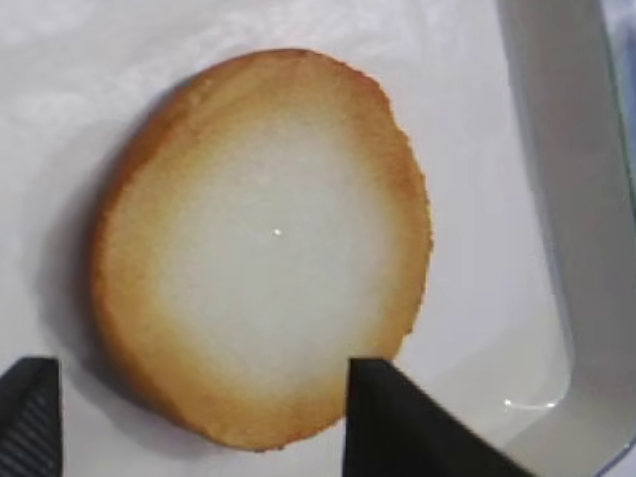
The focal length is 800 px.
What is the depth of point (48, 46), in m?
0.178
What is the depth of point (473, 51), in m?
0.240
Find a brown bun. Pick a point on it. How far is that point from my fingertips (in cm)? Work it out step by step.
Where the fingertips would meet: pixel (209, 415), depth ≈ 12.1 cm
Brown bun: pixel (263, 236), depth ≈ 19.2 cm
Ahead = object depth - fingertip depth = 19.2 - 12.1 = 7.1 cm
Right of the fingertips ≈ 1.4 cm
Down from the fingertips ≈ -2.7 cm
Straight-line distance = sqrt(ahead^2 + right^2 + down^2) = sqrt(7.1^2 + 1.4^2 + (-2.7)^2) = 7.7 cm
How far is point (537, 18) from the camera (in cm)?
24.1
